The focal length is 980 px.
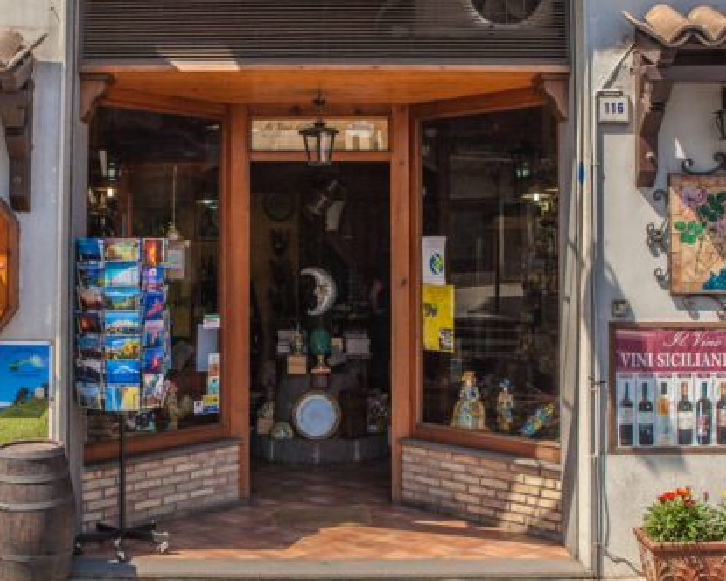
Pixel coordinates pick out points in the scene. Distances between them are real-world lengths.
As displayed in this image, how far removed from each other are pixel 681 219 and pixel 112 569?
171 inches

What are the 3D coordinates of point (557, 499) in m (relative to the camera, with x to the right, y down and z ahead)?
(1.38, 1.48, 7.05)

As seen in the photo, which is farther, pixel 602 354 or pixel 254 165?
pixel 254 165

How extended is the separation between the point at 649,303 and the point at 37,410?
413 cm

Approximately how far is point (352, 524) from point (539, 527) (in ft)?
4.63

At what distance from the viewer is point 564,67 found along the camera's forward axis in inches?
261

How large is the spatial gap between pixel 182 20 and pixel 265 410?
4328 millimetres

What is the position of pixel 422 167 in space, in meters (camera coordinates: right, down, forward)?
(0.48, -1.01, 7.95)

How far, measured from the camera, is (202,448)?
7.71 meters

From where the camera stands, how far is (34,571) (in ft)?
19.1

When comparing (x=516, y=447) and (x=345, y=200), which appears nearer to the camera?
(x=516, y=447)

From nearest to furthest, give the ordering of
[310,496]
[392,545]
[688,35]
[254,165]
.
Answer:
[688,35], [392,545], [310,496], [254,165]

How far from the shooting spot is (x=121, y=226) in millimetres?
7359

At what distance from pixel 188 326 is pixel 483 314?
92.3 inches

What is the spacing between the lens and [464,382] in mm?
7757

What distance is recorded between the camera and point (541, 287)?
7250 mm

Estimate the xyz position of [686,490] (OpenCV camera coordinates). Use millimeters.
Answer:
(2019, 1248, 6216)

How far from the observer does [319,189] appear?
9925mm

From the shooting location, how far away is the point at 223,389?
26.2ft

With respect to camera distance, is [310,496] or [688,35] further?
[310,496]

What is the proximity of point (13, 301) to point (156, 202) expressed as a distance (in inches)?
61.9

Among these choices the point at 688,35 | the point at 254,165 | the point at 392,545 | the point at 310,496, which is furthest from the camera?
the point at 254,165

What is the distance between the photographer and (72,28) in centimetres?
652
